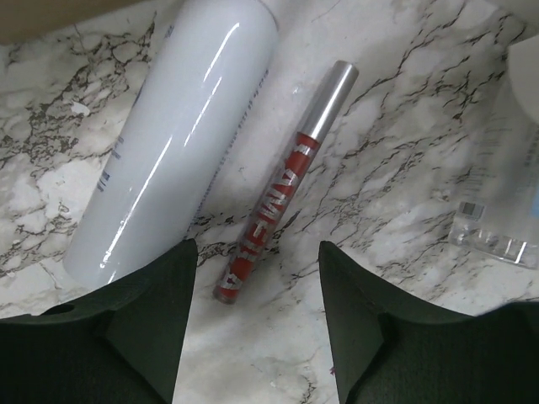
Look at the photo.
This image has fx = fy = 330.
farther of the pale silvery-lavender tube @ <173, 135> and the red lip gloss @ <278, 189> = The red lip gloss
